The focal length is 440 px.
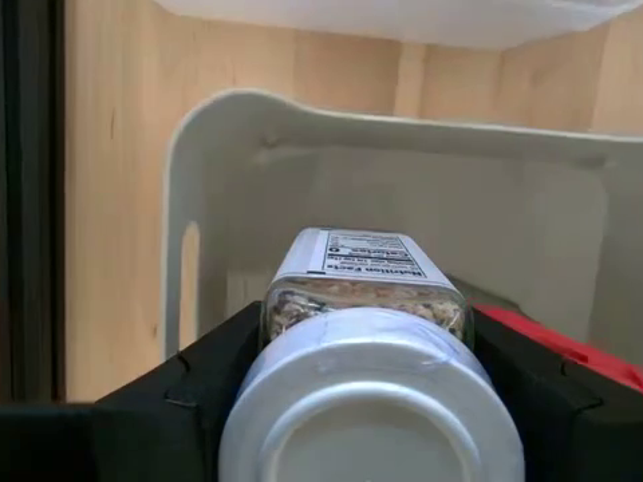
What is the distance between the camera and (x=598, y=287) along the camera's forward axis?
21.3 cm

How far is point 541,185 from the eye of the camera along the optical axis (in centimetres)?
20.4

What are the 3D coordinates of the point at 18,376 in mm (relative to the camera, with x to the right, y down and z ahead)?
(-135, 60, 187)

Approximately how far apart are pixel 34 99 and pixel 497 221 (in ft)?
0.678

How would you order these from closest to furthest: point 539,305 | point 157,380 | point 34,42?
1. point 157,380
2. point 34,42
3. point 539,305

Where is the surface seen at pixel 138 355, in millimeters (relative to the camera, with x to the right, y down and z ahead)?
(-87, 54, 203)

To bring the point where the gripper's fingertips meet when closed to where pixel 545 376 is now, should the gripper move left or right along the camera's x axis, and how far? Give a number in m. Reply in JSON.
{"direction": "right", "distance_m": 0.027}

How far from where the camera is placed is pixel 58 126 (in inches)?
7.17

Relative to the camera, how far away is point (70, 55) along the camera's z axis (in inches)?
7.17

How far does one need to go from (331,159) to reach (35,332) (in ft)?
0.496

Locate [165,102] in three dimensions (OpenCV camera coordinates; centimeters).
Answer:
(-6.8, -6.1, 18.8)

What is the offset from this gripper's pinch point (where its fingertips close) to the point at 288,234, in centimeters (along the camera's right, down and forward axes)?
(-2.3, -2.3, 8.8)

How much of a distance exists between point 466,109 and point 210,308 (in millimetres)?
148

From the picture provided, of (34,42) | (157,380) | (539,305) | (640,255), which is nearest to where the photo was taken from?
(157,380)

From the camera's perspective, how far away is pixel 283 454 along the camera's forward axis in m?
0.064

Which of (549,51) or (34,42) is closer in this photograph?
(34,42)

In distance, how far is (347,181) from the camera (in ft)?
0.644

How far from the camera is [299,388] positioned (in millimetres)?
64

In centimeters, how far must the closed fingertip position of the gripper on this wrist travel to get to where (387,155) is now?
10.6

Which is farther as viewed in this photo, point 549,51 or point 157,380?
point 549,51

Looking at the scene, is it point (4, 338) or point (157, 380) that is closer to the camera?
point (157, 380)

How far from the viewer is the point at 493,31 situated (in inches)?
7.48

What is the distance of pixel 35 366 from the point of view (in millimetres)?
189

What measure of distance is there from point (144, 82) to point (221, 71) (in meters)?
0.034

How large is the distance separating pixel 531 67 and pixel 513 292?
10.5 cm

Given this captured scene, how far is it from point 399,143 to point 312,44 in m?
0.058

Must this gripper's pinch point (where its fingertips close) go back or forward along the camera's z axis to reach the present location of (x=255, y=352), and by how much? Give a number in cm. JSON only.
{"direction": "back", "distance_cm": 2.5}
